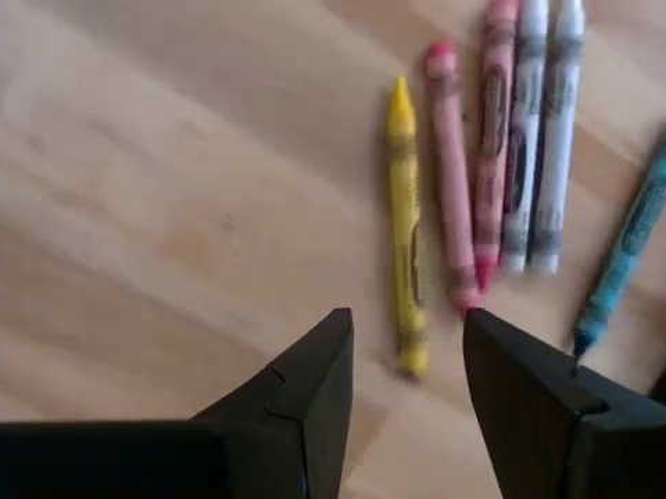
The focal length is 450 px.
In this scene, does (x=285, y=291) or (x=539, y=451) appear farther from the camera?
(x=285, y=291)

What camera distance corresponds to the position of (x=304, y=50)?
0.446 feet

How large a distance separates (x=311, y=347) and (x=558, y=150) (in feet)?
0.356

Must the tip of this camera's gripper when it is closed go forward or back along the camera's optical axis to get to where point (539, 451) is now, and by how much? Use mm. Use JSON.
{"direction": "back", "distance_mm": 42}

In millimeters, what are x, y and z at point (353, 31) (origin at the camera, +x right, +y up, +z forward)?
(6, 66, 136)

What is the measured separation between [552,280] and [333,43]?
0.107 m

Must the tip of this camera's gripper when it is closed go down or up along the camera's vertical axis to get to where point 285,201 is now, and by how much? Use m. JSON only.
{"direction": "up", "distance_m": 0.033}

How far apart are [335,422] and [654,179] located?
13.9 cm

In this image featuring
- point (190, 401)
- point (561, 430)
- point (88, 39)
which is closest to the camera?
point (561, 430)

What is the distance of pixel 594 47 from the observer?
14.0 centimetres

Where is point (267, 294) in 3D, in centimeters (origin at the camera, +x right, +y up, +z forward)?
(-2.1, -1.5, 14.7)

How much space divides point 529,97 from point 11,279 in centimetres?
16.6

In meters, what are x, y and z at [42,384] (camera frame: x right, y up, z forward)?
(-0.090, -0.042, 0.147)

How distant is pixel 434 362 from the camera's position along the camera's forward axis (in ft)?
0.510

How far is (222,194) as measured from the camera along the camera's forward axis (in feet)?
0.464

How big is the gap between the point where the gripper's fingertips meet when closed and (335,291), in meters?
0.045

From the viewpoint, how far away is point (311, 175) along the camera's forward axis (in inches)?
5.60

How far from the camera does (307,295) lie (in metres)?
0.148

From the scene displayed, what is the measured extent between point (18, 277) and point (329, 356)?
4.45 inches

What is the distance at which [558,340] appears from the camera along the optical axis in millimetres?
156

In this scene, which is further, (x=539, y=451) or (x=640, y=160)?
(x=640, y=160)

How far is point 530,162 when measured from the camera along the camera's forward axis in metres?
0.139

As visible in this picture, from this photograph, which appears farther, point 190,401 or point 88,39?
point 190,401

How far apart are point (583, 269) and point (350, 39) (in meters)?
0.111

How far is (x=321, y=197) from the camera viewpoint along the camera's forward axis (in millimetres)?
144

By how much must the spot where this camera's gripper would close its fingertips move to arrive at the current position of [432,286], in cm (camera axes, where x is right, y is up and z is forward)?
(1.4, 0.6, 4.3)

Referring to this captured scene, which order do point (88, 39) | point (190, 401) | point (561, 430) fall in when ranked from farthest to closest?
point (190, 401) > point (88, 39) > point (561, 430)
